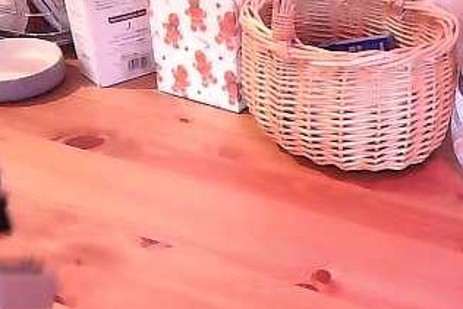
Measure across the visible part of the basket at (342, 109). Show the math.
Actual size ≈ 19.1 cm
Edges: (242, 33), (457, 33)
Size in pixels = 457 − 242 = 215 px
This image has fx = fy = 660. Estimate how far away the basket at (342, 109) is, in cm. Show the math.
Depth = focal length × actual size ÷ size in pixels = 660 × 19.1 ÷ 215 = 58.6 cm
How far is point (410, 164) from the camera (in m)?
0.637
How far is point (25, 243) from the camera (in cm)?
53.6
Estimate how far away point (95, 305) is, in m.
0.480
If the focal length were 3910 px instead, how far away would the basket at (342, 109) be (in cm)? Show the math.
Depth = focal length × actual size ÷ size in pixels = 3910 × 19.1 ÷ 215 = 347.4 cm
